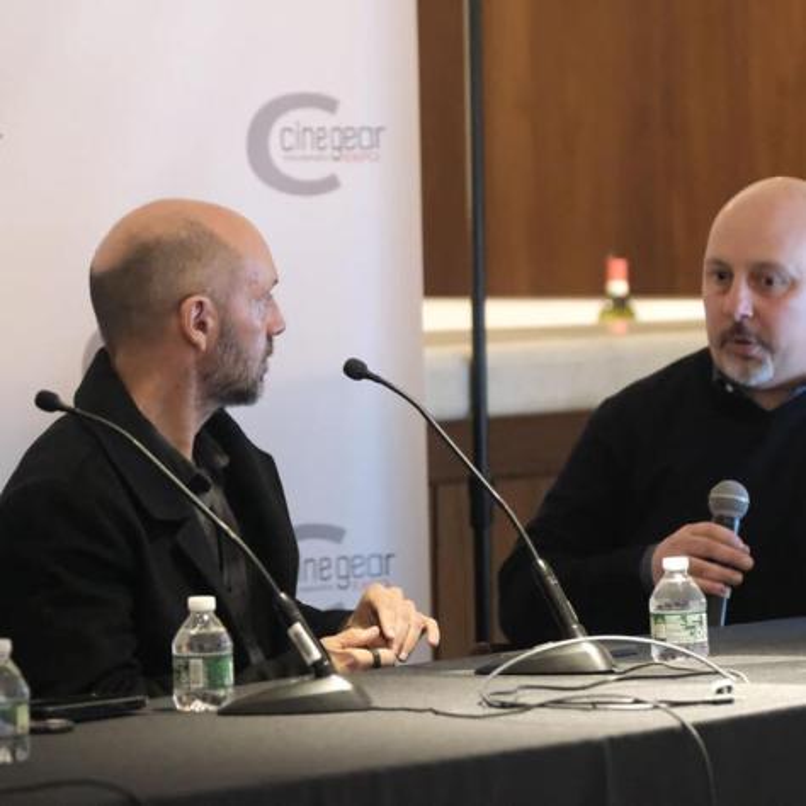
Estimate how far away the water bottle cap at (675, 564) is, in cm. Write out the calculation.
Edges: (662, 564), (689, 564)
True size across the view ≈ 3.2 cm
Size in the image = 689 − 662 = 27 px
Focal length ≈ 4600 px
Distance from the camera = focal length × true size / size in the image = 4600 × 3.2 / 27 = 545.2 cm
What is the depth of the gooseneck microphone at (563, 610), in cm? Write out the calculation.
Edges: (353, 358), (567, 674)
True size across the view ≈ 42.3 cm
Size in the image = √((567 − 353)² + (674 − 358)²) = 382 px
Distance from the camera = focal length × true size / size in the image = 4600 × 42.3 / 382 = 509.4 cm
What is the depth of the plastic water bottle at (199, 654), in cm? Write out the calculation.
Edges: (202, 595), (204, 712)
True size across the view ≈ 12.3 cm
Size in the image = √((204 − 202)² + (712 − 595)²) = 117 px
Distance from the camera = focal length × true size / size in the image = 4600 × 12.3 / 117 = 483.6 cm
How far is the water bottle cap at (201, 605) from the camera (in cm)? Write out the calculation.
Edges: (187, 604), (216, 603)
True size across the view ≈ 3.1 cm
Size in the image = √((216 − 187)² + (604 − 603)²) = 29 px
Distance from the camera = focal length × true size / size in the image = 4600 × 3.1 / 29 = 491.7 cm
